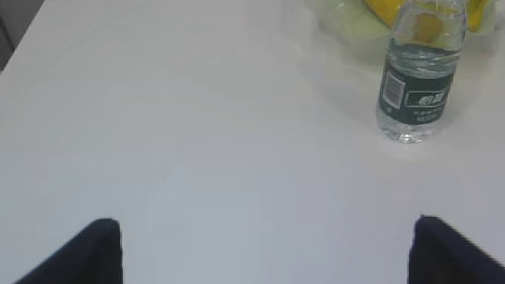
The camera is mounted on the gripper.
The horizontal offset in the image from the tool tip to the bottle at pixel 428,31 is 0.134 metres to the right.
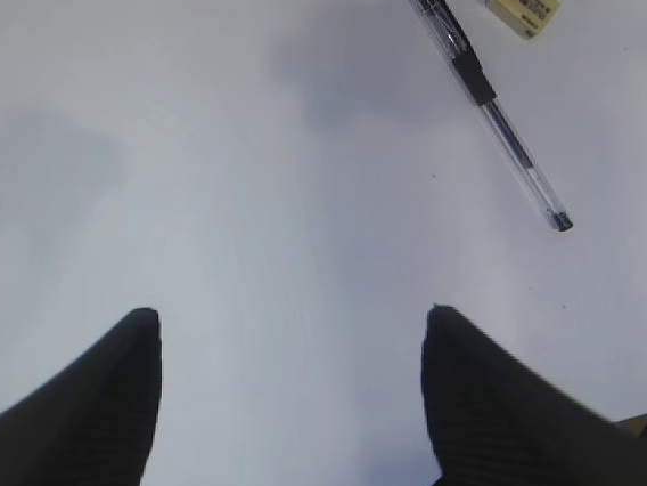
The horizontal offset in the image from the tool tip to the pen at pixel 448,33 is 0.085 metres to the right.
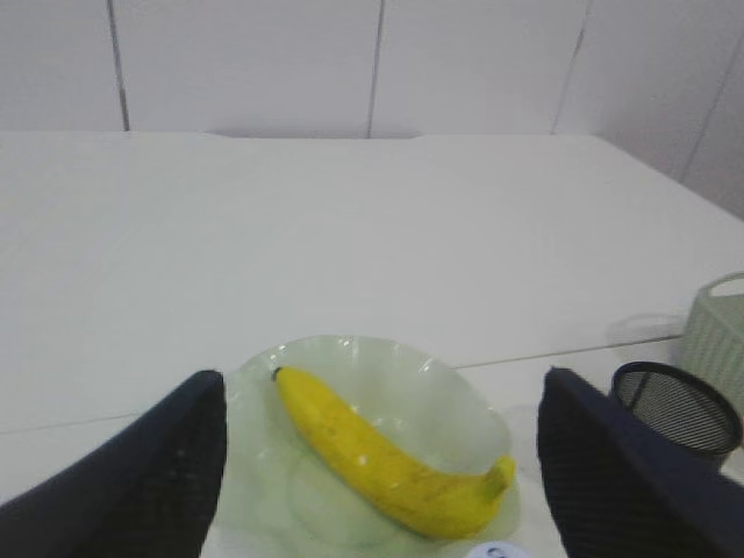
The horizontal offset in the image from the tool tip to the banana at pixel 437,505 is 0.039 metres to the right.
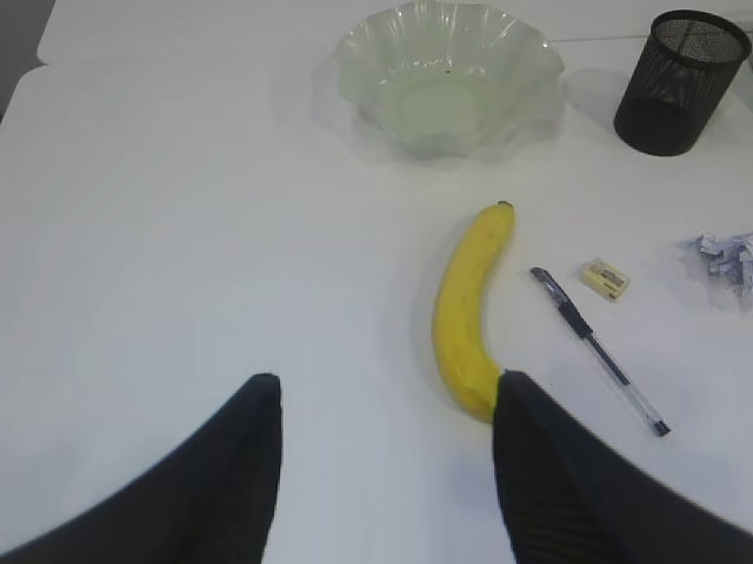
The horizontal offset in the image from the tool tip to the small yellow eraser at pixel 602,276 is 0.173 metres to the right.
